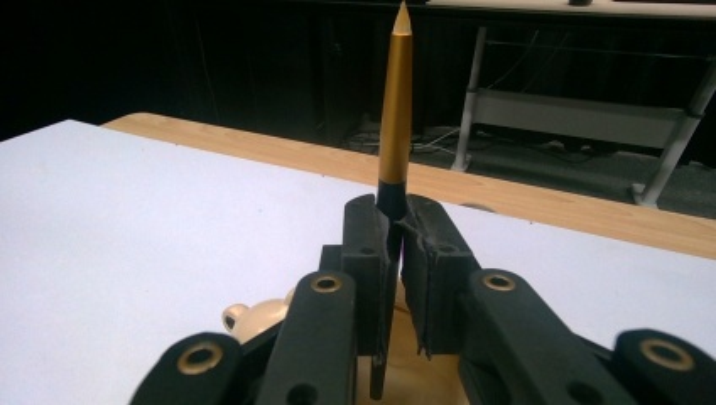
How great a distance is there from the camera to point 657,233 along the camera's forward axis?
0.33 metres

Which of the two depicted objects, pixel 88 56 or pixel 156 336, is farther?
pixel 88 56

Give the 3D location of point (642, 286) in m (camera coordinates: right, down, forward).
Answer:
(0.201, 0.059, 0.257)

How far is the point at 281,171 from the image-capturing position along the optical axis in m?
0.39

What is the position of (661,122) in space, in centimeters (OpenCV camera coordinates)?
(115.1, -30.3, 138.0)

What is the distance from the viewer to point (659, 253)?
0.28 m

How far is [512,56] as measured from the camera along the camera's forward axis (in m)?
1.64

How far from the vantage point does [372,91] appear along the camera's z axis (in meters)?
2.02

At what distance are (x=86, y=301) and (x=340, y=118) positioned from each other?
1.56 meters

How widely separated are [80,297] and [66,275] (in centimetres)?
3.1

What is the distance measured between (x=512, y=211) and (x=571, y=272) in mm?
94

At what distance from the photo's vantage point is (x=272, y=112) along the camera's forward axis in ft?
5.08

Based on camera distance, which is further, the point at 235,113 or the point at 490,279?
the point at 235,113

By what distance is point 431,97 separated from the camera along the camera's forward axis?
1968 mm

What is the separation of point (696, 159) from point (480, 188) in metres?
2.04

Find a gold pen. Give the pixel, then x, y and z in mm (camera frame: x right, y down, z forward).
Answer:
[395,102], at (8, -21, 78)

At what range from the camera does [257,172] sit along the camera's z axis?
1.263ft

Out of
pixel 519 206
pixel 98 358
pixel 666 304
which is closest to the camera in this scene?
pixel 98 358
